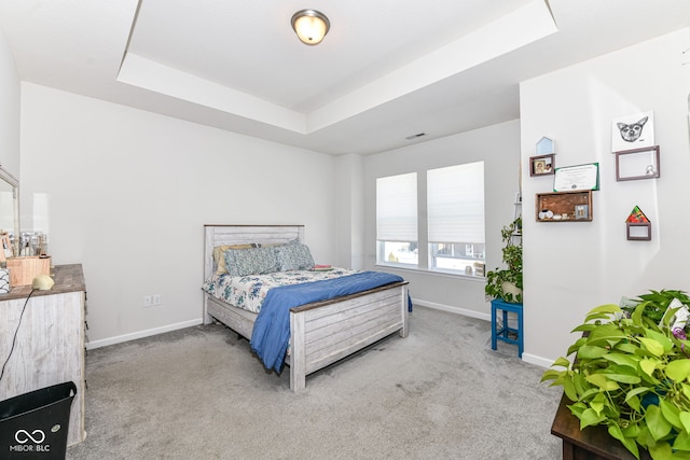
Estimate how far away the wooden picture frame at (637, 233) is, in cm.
217.4
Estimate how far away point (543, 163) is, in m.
2.590
